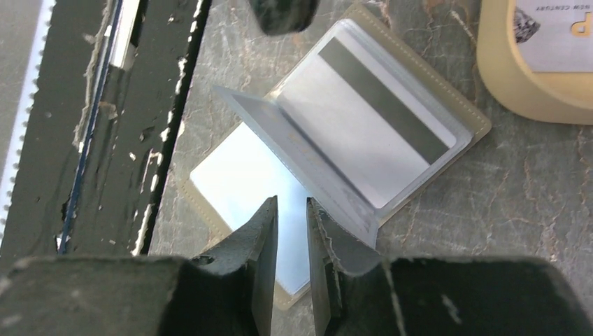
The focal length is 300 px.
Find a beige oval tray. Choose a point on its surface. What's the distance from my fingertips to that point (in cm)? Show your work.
Where the fingertips would meet: at (291, 203), depth ≈ 15.0 cm
Beige oval tray: at (548, 97), depth ≈ 12.2 cm
Forward = object depth - fingertip depth = 12.2 - 15.0 = -2.8 cm
Right of the fingertips ≈ 10.5 cm
Down from the fingertips ≈ -4.6 cm
Straight-line distance = √(forward² + right² + down²) = √((-2.8)² + 10.5² + (-4.6)²) = 11.8 cm
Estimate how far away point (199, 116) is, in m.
0.199
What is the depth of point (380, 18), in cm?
17.6
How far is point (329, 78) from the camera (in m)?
0.165
